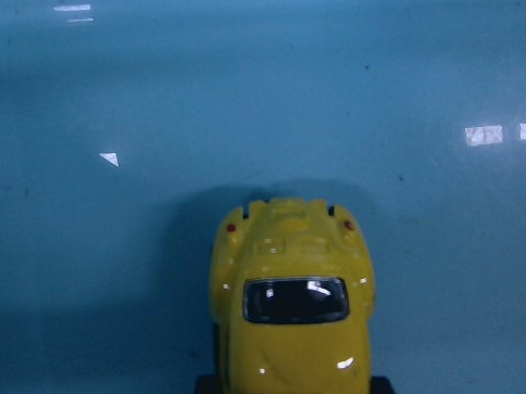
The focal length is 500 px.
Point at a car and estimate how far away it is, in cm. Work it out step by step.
Location: (291, 264)
Opposite edges: (210, 295), (374, 295)
Span in pixels = 374 - 210 = 164 px
True span ≈ 4.4 cm
Distance from the camera = focal length * true span / span in pixels = 500 * 4.4 / 164 = 13.4 cm
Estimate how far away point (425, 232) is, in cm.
17.4
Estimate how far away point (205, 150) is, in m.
0.171
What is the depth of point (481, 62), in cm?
17.0
